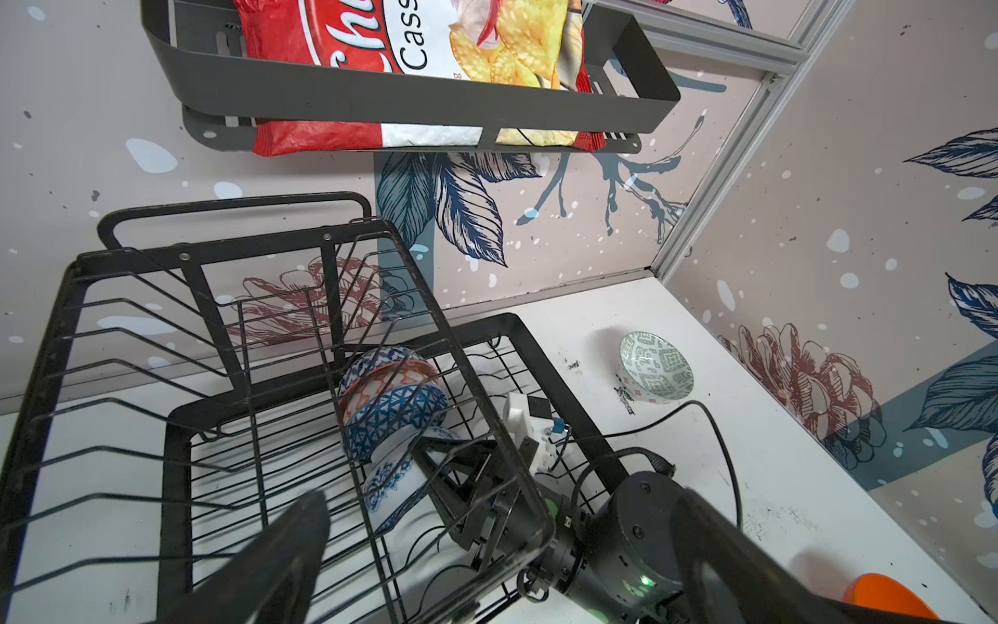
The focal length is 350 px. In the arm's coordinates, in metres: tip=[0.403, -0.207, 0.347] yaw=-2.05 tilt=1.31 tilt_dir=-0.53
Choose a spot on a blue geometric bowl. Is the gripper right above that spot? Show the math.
Blue geometric bowl: at (376, 421)
Where the gripper would land: (451, 592)
Offset right in the picture ≈ -0.071 m
Offset up in the picture ≈ 0.148 m
Picture right, in the arm's axes = (cos(yaw), sin(yaw)) = (cos(-2.05), sin(-2.05)) = (-0.461, -0.887)
Picture up, in the arm's axes = (-sin(yaw), cos(yaw)) = (0.887, -0.461)
Move = offset right · picture right + offset up · picture up = -0.071 · (-0.461, -0.887) + 0.148 · (0.887, -0.461) = (0.164, -0.005) m
New position = tip + move = (0.403, -0.207) + (0.164, -0.005) = (0.567, -0.212) m
Length of the move = √(0.164² + (-0.005)²) = 0.164 m
Lined up (within 0.02 m)? 0.164 ≥ 0.02, so no
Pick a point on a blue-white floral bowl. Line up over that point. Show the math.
Blue-white floral bowl: at (393, 488)
Where the gripper would land: (451, 592)
Offset right in the picture ≈ -0.042 m
Offset up in the picture ≈ 0.087 m
Picture right, in the arm's axes = (cos(yaw), sin(yaw)) = (cos(-2.05), sin(-2.05)) = (-0.461, -0.887)
Picture up, in the arm's axes = (-sin(yaw), cos(yaw)) = (0.887, -0.461)
Move = offset right · picture right + offset up · picture up = -0.042 · (-0.461, -0.887) + 0.087 · (0.887, -0.461) = (0.097, -0.003) m
New position = tip + move = (0.403, -0.207) + (0.097, -0.003) = (0.500, -0.210) m
Length of the move = √(0.097² + (-0.003)²) = 0.097 m
Lined up already (within 0.02 m)? 0.097 ≥ 0.02, so no
